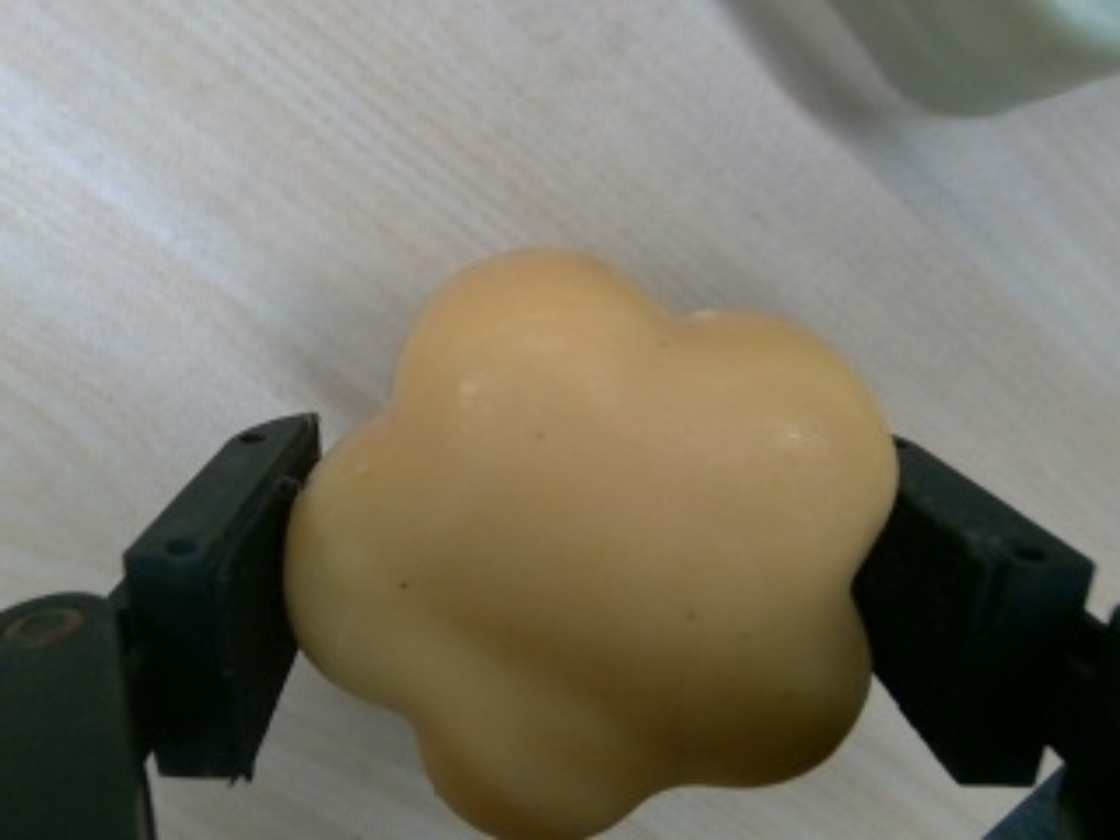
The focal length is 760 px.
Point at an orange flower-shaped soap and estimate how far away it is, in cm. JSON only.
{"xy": [593, 540], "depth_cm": 6.4}
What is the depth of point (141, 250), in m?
0.121
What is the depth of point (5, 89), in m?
0.114
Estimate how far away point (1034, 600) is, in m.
0.065
